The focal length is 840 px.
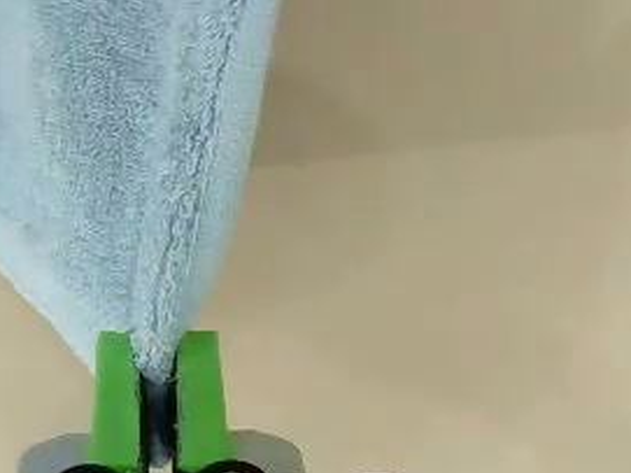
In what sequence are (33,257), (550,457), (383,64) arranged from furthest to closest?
(550,457), (33,257), (383,64)

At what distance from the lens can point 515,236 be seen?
0.912 feet

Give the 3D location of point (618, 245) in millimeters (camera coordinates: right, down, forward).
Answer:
(104, 5, 278)

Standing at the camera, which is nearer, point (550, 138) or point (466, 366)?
point (550, 138)

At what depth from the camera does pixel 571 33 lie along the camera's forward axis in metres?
0.245

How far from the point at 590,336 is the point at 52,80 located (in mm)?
205

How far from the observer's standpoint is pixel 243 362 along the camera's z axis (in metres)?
0.306

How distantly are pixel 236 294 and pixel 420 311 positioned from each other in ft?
0.210

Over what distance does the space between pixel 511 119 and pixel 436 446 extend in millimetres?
133

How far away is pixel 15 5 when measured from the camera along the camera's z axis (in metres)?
0.238

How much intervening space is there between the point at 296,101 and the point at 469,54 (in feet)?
0.179

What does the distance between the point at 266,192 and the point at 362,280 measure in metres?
0.046

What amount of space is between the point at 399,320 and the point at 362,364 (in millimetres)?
23

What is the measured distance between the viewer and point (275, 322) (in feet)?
0.974

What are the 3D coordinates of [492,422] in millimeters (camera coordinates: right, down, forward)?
(69, 71, 316)

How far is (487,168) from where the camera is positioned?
0.266 m

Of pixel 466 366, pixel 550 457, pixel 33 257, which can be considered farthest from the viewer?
pixel 550 457

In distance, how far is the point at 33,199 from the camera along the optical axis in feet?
0.877

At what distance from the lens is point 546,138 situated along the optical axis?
261 millimetres

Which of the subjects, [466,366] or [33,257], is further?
[466,366]

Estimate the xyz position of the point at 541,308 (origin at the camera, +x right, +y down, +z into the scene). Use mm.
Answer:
(80, 26, 291)

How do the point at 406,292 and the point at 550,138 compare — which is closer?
the point at 550,138

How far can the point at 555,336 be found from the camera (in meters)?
0.297
